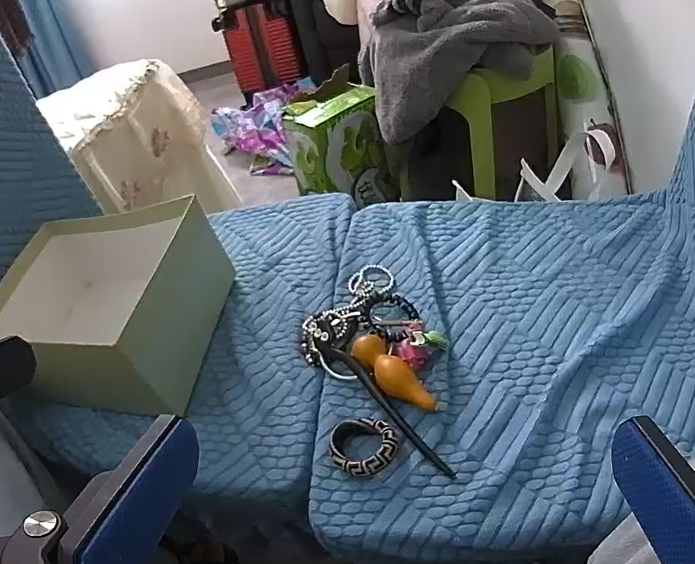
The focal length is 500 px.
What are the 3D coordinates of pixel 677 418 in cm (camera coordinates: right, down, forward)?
(24.5, 10.5, 30.1)

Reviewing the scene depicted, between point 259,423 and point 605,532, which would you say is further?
point 259,423

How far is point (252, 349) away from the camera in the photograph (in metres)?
0.438

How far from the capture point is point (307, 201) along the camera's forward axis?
1.905ft

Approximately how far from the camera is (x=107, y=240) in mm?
498

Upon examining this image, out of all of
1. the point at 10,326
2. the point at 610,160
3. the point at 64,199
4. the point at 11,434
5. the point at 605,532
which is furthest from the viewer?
the point at 610,160

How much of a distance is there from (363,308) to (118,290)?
301 millimetres

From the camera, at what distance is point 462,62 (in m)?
0.668

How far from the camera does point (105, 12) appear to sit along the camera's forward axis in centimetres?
201.5

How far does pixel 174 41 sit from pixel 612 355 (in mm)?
2481

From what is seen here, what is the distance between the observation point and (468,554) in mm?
290

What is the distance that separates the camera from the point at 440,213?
0.515 m

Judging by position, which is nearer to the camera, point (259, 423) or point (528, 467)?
point (528, 467)

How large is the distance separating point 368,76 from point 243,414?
80.7cm

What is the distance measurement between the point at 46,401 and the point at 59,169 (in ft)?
0.962

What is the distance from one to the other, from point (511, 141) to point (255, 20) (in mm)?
1153

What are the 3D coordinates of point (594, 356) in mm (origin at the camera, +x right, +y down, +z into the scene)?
(193, 60, 352)

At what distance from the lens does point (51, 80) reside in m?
2.036

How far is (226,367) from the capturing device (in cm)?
43.1

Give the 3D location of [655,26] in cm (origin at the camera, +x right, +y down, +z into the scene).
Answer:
(42.2, -36.3, 52.5)

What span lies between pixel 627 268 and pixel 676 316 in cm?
7.1

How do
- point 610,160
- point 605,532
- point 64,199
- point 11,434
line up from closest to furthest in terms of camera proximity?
point 605,532 → point 11,434 → point 64,199 → point 610,160

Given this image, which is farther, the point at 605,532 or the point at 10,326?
the point at 10,326
